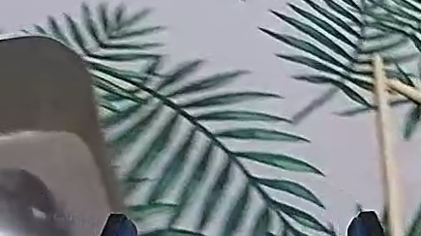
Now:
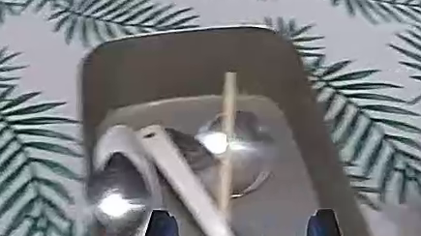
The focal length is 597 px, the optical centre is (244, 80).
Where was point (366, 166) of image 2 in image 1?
out of view
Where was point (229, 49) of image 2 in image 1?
out of view
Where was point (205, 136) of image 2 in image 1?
out of view
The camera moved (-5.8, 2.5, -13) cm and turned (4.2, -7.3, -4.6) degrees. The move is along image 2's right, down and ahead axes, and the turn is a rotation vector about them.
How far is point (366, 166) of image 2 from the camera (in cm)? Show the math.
In image 1: out of view, so can't triangulate
Estimated depth ≈ 34.7 cm
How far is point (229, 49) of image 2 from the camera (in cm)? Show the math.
In image 1: out of view, so can't triangulate
Estimated depth ≈ 35.3 cm
